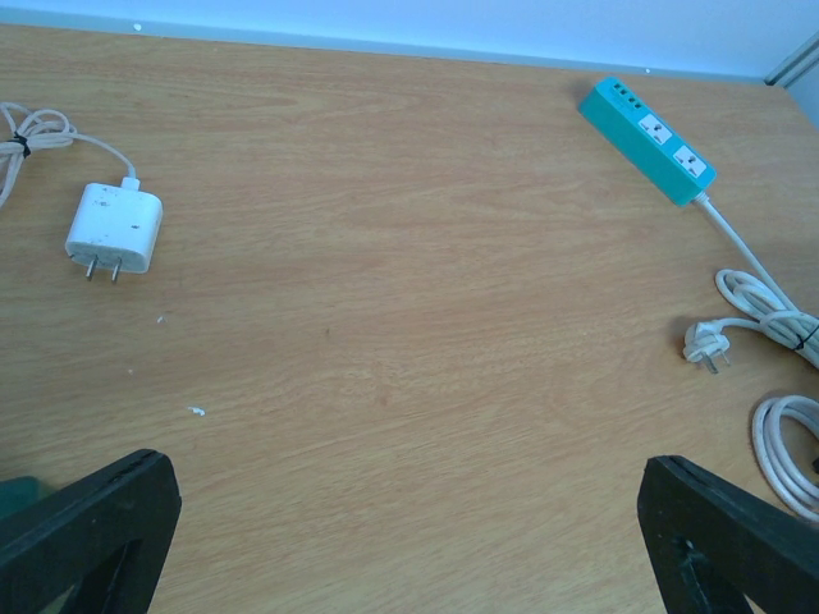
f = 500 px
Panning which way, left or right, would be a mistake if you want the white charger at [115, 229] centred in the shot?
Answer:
right
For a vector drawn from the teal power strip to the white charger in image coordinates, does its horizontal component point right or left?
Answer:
left
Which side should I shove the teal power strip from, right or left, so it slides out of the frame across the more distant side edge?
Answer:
right
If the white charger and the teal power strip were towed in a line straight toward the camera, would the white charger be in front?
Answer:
yes
